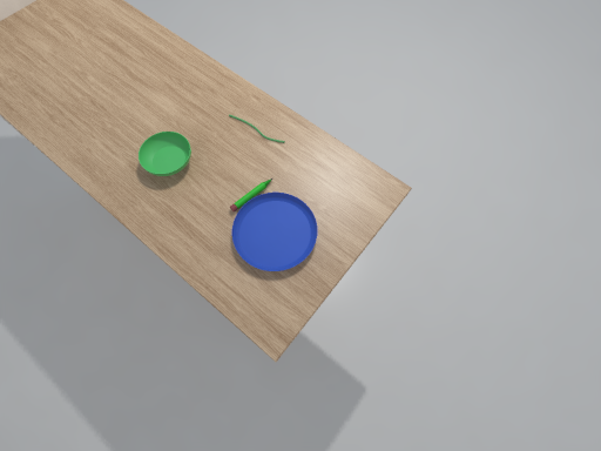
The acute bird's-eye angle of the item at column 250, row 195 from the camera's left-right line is 42°.
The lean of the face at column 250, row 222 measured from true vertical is 90°.
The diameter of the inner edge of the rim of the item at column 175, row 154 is 13.5 cm.
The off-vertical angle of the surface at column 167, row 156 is 90°.
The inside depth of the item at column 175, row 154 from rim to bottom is 3.4 cm.
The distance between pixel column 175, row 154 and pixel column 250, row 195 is 25.8 cm.
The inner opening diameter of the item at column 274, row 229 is 21.1 cm.
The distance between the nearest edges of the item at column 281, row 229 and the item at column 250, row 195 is 1.0 cm.
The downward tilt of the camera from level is 67°.
